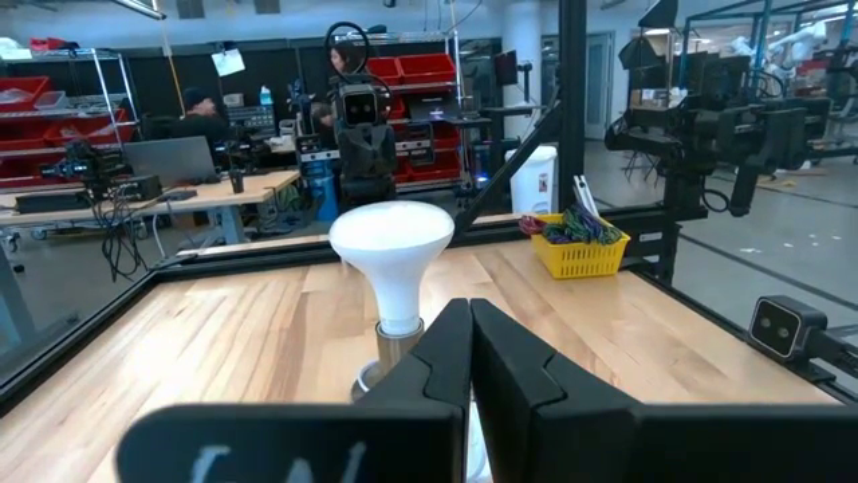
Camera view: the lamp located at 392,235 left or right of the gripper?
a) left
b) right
a

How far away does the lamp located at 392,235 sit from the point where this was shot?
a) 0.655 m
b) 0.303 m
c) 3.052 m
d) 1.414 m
b

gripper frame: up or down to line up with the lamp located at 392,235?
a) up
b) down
b

